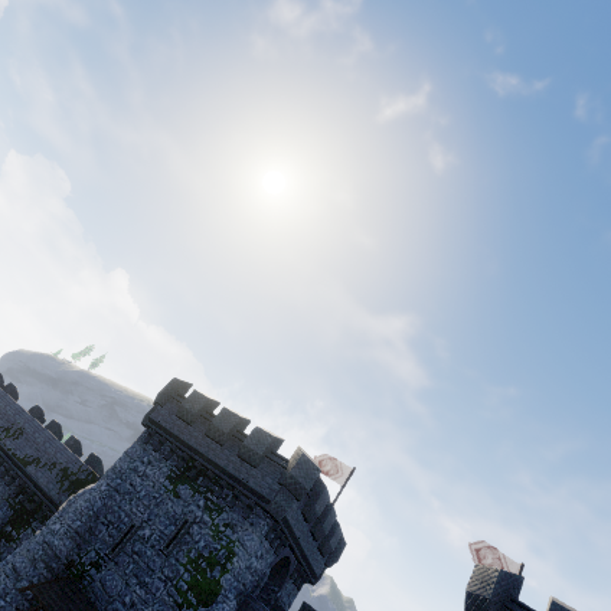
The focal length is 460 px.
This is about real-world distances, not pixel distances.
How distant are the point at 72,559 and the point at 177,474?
20.0ft

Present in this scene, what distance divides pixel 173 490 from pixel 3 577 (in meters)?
8.42

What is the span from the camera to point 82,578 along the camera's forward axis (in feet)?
76.5

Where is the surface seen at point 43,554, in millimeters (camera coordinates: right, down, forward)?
(-13085, 12231, 23883)

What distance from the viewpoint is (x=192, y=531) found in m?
23.9

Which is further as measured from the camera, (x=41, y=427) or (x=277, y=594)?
(x=41, y=427)

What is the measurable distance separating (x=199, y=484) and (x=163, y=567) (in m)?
3.94

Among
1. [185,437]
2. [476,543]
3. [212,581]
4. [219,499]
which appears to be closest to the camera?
[212,581]

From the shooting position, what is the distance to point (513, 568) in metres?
28.3

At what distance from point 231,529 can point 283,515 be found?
2.63 meters

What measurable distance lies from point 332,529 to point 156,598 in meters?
11.1

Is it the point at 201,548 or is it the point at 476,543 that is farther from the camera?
the point at 476,543

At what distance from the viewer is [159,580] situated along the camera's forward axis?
22632mm

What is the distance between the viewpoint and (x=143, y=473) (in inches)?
1047

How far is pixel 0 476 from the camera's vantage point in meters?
31.7

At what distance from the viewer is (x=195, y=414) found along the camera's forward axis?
1083 inches

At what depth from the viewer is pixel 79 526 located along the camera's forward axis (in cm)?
2482

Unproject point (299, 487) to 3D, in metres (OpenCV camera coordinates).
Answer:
(-0.40, 8.98, 24.00)

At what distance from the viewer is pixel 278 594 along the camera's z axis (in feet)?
89.3

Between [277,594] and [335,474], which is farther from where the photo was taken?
[335,474]

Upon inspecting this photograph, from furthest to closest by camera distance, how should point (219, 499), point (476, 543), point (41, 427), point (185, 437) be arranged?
point (41, 427) → point (476, 543) → point (185, 437) → point (219, 499)

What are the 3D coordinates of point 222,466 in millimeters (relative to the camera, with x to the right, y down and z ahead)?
(-4497, 8436, 25399)

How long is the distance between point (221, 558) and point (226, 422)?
654 cm
